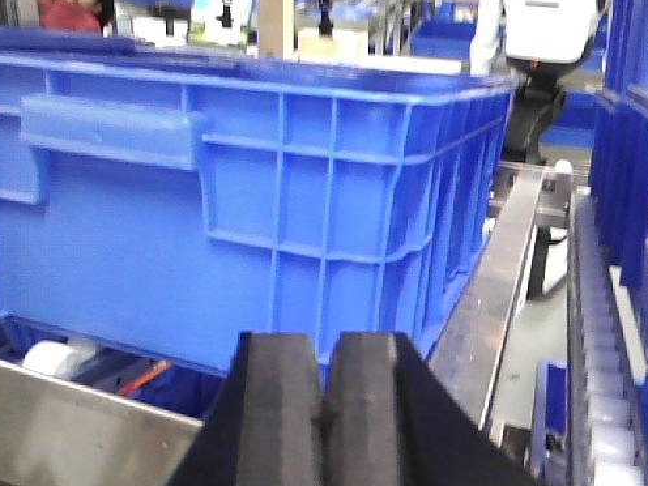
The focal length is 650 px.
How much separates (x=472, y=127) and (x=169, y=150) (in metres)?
0.228

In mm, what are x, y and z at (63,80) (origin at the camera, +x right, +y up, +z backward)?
(-134, 84, -329)

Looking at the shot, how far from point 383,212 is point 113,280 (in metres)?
0.162

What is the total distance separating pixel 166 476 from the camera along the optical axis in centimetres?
30.7

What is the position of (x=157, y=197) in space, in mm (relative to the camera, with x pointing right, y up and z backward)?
(-87, 24, -336)

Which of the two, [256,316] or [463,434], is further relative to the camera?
[256,316]

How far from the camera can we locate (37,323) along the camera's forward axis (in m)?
0.394

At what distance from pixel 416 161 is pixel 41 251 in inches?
8.90

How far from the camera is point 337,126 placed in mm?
290

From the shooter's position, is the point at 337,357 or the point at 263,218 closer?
the point at 337,357

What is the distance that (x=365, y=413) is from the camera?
0.312 ft

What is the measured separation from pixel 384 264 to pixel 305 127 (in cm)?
7.5

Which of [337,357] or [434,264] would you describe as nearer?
[337,357]

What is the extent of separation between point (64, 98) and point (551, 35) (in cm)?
177.4

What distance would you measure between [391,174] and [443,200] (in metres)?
0.114

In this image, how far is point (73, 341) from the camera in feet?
1.304

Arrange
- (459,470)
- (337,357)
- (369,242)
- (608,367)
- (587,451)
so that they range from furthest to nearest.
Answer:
(608,367) > (587,451) > (369,242) > (337,357) > (459,470)

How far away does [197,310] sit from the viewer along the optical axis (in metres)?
0.348

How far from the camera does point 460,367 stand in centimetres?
38.0

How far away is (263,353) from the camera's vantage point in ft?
0.353

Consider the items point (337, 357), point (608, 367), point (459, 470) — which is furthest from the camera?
point (608, 367)

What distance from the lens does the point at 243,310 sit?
0.336m

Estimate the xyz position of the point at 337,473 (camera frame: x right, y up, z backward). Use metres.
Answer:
(0.002, -0.029, -0.085)
